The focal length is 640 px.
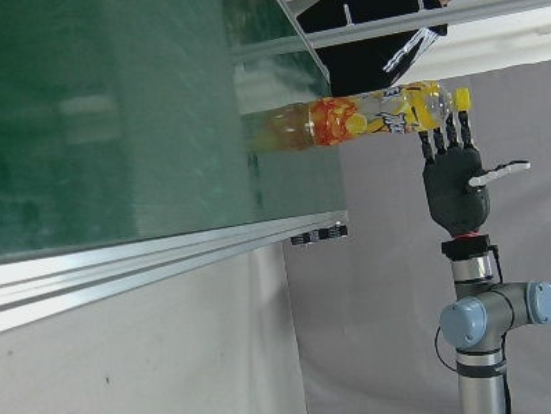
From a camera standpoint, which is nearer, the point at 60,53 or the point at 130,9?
the point at 60,53

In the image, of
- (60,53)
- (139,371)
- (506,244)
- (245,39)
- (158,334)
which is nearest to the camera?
(60,53)

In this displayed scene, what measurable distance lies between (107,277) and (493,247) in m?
1.00

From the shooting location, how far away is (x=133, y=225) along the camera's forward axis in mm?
268

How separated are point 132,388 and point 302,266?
0.90 meters

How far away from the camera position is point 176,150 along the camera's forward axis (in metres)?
0.33

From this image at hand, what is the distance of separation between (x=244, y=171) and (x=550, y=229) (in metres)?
1.18

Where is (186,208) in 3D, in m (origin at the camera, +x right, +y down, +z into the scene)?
(-0.046, 0.001, 0.335)

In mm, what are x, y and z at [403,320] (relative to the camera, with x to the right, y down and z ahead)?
(308, 273, 1511)

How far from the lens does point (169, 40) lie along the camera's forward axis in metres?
0.35

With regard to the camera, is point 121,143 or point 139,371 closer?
point 121,143

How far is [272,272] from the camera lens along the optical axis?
1428mm

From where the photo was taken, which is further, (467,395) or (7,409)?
(467,395)

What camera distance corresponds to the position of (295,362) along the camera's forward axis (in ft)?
4.99

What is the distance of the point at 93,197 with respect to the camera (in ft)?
0.78

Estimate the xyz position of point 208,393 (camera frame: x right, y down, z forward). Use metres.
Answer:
(-0.097, 0.269, 0.907)

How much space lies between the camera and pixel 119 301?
0.69 meters

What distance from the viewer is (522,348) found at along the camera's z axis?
1.46 meters

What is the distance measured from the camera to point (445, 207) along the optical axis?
111.6cm

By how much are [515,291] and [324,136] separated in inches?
17.41

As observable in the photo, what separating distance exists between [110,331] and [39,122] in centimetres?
48.4

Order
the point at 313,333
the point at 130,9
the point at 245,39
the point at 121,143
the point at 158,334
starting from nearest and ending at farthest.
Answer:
1. the point at 121,143
2. the point at 130,9
3. the point at 245,39
4. the point at 158,334
5. the point at 313,333

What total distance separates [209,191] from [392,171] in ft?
3.84
